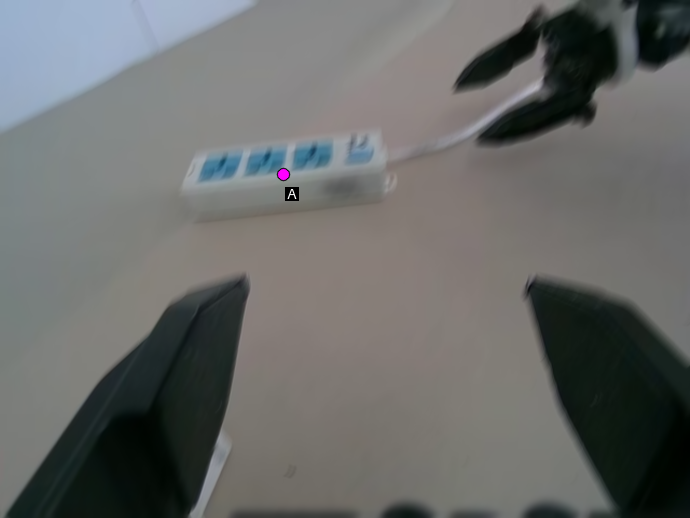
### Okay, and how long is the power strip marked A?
6.8 in

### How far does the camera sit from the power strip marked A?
13.9 in

